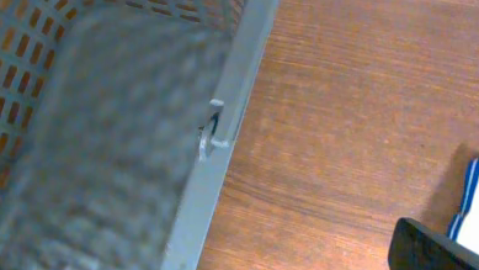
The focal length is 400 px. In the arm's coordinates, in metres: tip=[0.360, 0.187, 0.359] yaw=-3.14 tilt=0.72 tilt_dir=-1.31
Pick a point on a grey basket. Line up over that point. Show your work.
Grey basket: at (59, 1)
Spot straight below the gripper: (263, 207)
Gap right in the picture ≈ -0.232 m
Gap up in the picture ≈ 0.236 m
Picture right, in the arm's axes = (cos(yaw), sin(yaw)) = (cos(-3.14), sin(-3.14)) = (-1.000, -0.002)
Picture up, in the arm's axes = (-sin(yaw), cos(yaw)) = (0.002, -1.000)
Move = gap right · picture right + gap up · picture up = -0.232 · (-1.000, -0.002) + 0.236 · (0.002, -1.000) = (0.232, -0.236) m
New position = tip + move = (0.360, 0.187) + (0.232, -0.236) = (0.592, -0.049) m
Length of the move = √(0.232² + (-0.236)²) = 0.331 m
Lined up to begin with (within 0.02 m)? 0.331 ≥ 0.02, so no
